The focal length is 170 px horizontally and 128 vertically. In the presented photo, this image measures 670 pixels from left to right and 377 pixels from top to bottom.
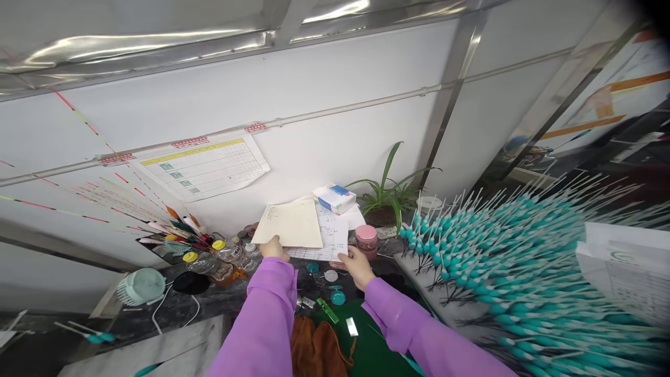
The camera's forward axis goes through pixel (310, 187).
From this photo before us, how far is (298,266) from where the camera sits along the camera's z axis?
586 mm

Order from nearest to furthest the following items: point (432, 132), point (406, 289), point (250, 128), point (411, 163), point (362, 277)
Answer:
point (362, 277) → point (250, 128) → point (406, 289) → point (432, 132) → point (411, 163)

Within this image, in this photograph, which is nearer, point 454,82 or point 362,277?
point 362,277

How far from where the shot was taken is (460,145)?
66.3 centimetres

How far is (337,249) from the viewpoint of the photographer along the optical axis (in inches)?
17.52

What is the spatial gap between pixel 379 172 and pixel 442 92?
0.346 meters

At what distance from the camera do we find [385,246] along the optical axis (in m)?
0.603

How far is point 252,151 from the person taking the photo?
45.8cm

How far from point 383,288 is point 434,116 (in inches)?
24.99

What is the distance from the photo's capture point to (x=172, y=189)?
0.484 metres

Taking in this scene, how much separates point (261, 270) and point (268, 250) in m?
0.054

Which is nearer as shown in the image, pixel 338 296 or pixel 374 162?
pixel 338 296

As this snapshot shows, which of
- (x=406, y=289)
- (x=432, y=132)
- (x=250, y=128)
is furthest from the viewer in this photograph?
(x=432, y=132)

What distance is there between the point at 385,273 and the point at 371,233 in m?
0.190

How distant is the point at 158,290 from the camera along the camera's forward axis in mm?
603

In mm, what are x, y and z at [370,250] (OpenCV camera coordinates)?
(190, 266, 530)

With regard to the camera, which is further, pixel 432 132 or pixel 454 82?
pixel 432 132

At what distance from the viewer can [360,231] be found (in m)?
0.461

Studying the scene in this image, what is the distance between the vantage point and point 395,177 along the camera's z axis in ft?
2.397

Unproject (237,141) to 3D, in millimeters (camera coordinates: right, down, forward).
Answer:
(-189, -155, 429)

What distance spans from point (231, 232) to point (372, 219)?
1.904ft

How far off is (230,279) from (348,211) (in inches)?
20.38

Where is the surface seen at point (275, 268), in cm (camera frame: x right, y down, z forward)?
(-6.7, 20.9, 32.2)
